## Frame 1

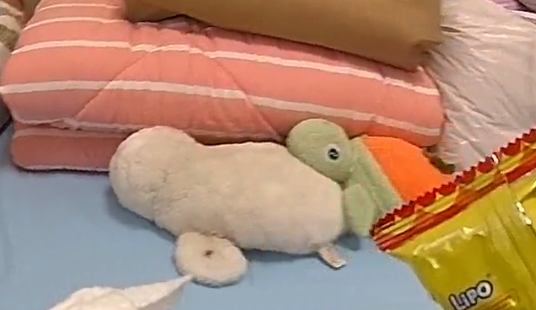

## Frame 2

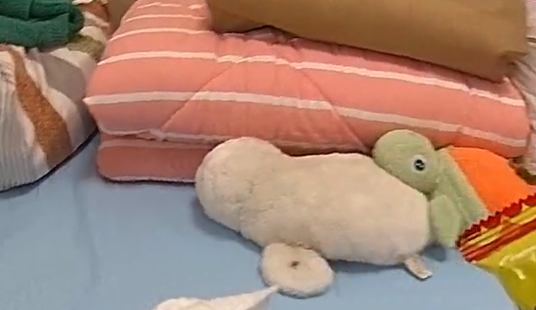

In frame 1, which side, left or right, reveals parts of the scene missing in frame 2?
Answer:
right
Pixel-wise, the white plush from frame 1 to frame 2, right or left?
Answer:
right
